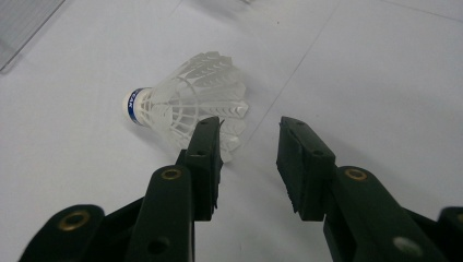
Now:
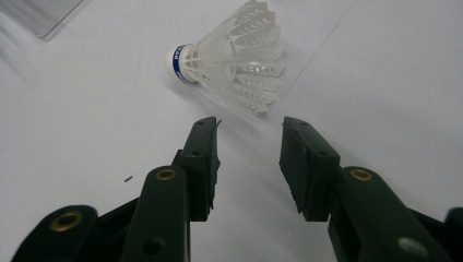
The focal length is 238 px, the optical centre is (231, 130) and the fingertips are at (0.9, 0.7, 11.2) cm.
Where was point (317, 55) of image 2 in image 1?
[283, 92]
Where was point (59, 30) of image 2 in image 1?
[17, 61]
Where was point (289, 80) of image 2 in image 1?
[255, 121]
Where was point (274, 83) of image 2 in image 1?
[239, 125]
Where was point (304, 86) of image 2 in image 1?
[269, 128]
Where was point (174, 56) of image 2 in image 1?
[128, 103]
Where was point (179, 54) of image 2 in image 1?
[133, 101]
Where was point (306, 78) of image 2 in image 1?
[271, 118]
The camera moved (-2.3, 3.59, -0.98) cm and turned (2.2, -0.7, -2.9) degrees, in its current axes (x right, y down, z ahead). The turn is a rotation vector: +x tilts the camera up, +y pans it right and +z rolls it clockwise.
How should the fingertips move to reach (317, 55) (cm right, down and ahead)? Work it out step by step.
In image 1: (283, 92)
Lens distortion: small
Corrected for the turn = (283, 92) rotated by (-2.2, 0.7, 2.9) degrees = (287, 104)
Shift in y = 104 − 55 = 49 px
Pixels from centre = 104 − 130 = -26 px
Depth = (focal length × move down − pixels from centre × move ahead) ÷ shift = (238 × 3.59 − (-26) × (-0.98)) ÷ 49 = (854.42 − 25.48) ÷ 49 = 828.94 ÷ 49 = 16.9 cm
Right of the camera = (x − centre x) × depth ÷ focal length = (317 − 231) × 16.9 ÷ 238 = 6.1 cm
Down from the camera = (y − centre y) × depth ÷ focal length = (55 − 130) × 16.9 ÷ 238 = -5.3 cm
From the fingertips = (right, down, depth) − fingertips = (6.1, -5.3, 16.9) − (0.9, 0.7, 11.2) = (5.2, -6.0, 5.7) cm
Between the fingers? no
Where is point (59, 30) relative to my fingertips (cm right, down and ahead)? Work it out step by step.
In image 1: (17, 61)
Lens distortion: small
Corrected for the turn = (17, 61) rotated by (-2.2, 0.7, 2.9) degrees = (28, 61)
Shift in x = 28 − 59 = -31 px
Pixels from centre = 28 − 231 = -203 px
Depth = (focal length × move right − pixels from centre × move ahead) ÷ shift = (238 × (-2.3) − (-203) × (-0.98)) ÷ (-31) = (-547.4 − 198.94) ÷ (-31) = -746.34 ÷ (-31) = 24.1 cm
Right of the camera ≈ -17.6 cm
Down from the camera ≈ -10.3 cm
From the fingertips = (right, down, depth) − fingertips = (-17.6, -10.3, 24.1) − (0.9, 0.7, 11.2) = (-18.5, -11.0, 12.9) cm
Between the fingers? no
